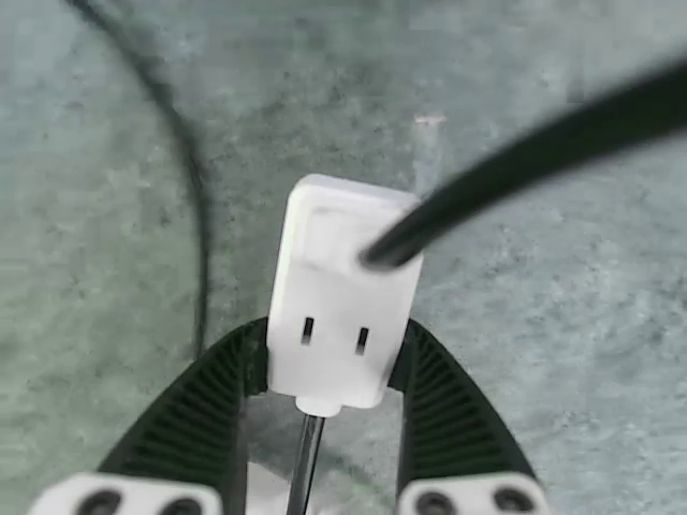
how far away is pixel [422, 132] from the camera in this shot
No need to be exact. 6 in
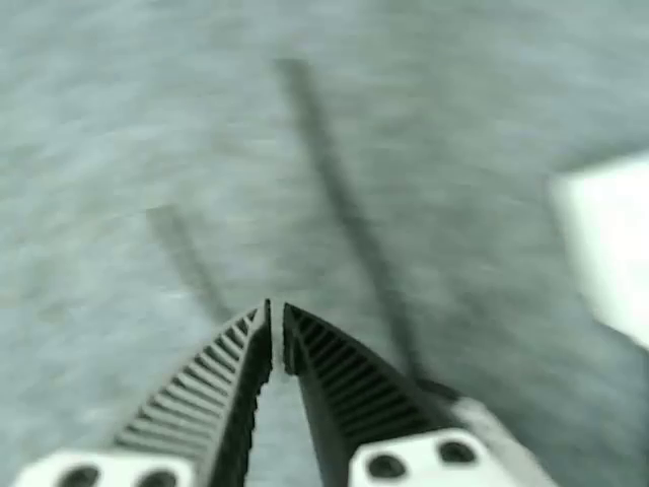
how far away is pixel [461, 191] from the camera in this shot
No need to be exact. 6 in
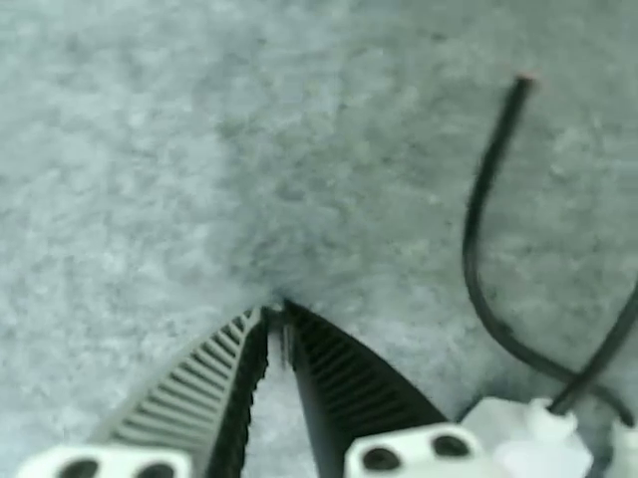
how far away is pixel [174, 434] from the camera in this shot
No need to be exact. 3 in
